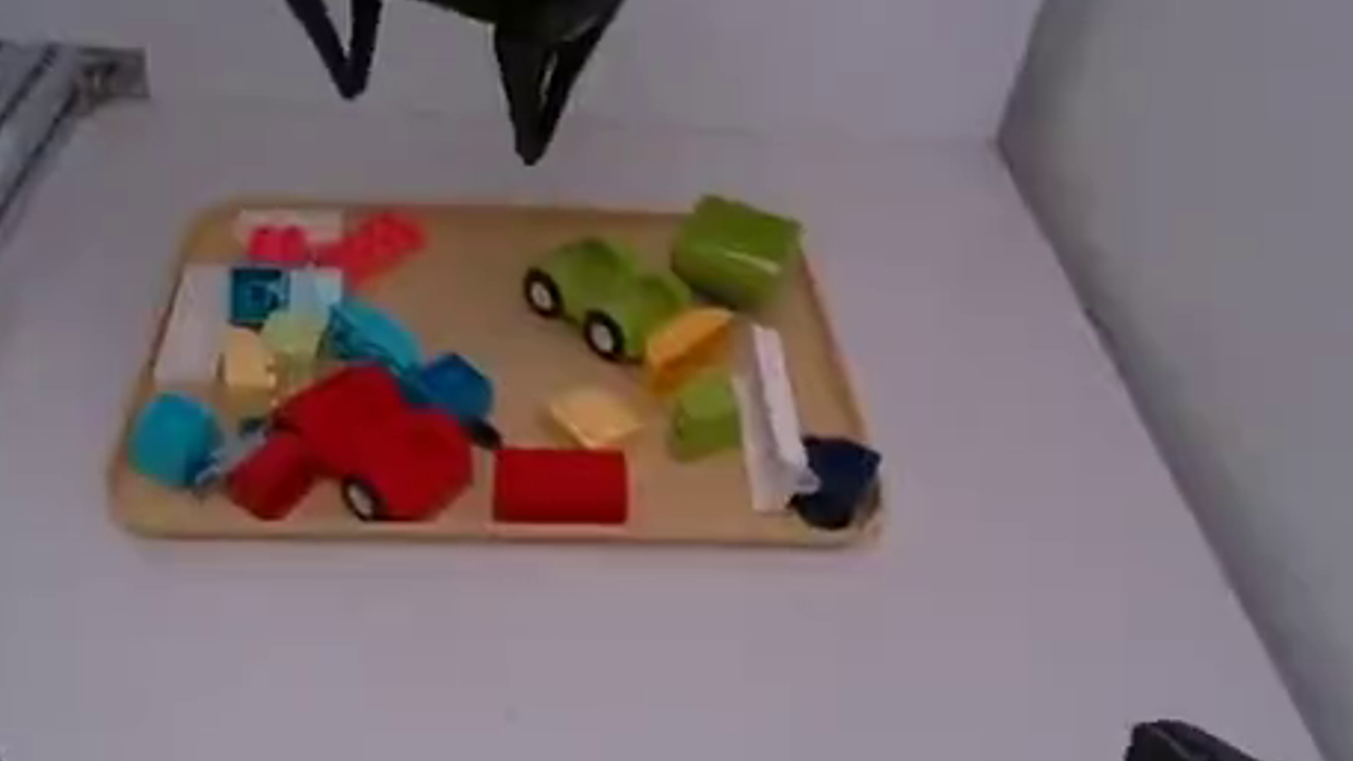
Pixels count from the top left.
- Suppose the gripper picks items starting from the bottom of the frame and working up. Which of the green wheeled vehicle at pixel [590, 282] or the red block at pixel [543, 487] does it pick second?
- the green wheeled vehicle
- Which of the pale yellow block at pixel [590, 416] or the green wheeled vehicle at pixel [590, 282] survives longer if the picture is cropped upward from its bottom?
- the green wheeled vehicle
- If the red wheeled vehicle at pixel [398, 457] slid sideways at a constant speed, which way, right or left, would get it out of the photo sooner?
- left
